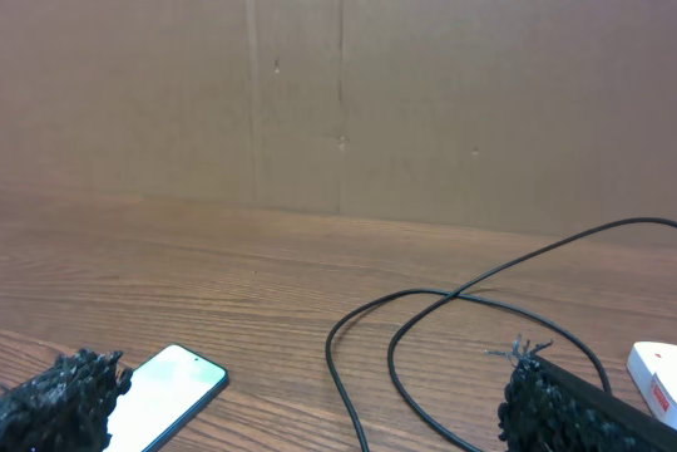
- how far do I still have to push forward to be even with the phone
Answer in centimeters. Answer in a sentence.
- The approach-axis offset between the TCP and the phone is 18.0 cm.
- I'd like to know the vertical offset, gripper frame, from my fingers' line to the phone. Answer in centimeters. Answer in a sentence.
- For the arm to point straight at the phone, its up/down shift in the gripper's own frame is 18.8 cm down.
- Horizontal alignment with the white adapter requires moving which way, left or right? Answer in a sentence.
- From the hand's current position, the white adapter is to the right.
- How far in front of the end effector tip, along its axis, is the white adapter? Answer in centimeters. Answer in a sentence.
- To be level with the white adapter, the gripper must still advance 14.0 cm.
